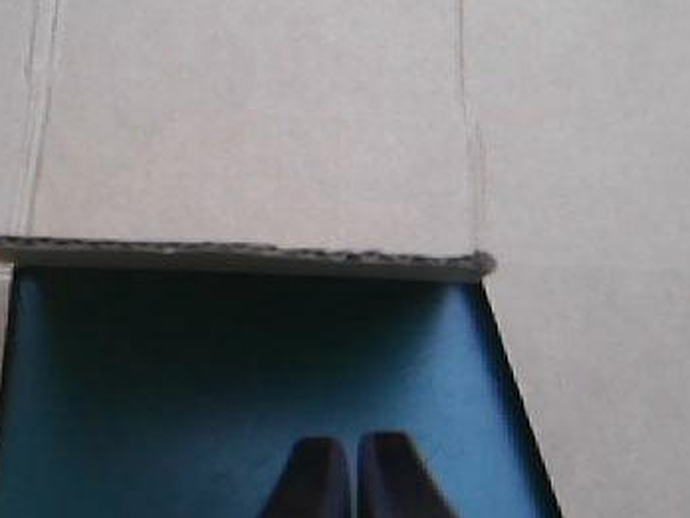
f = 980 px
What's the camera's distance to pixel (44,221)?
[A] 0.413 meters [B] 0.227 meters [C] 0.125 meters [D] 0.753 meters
B

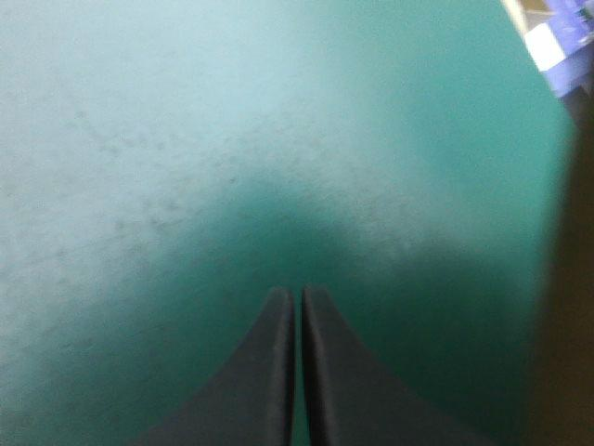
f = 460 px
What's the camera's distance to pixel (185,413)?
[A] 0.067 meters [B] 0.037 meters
A

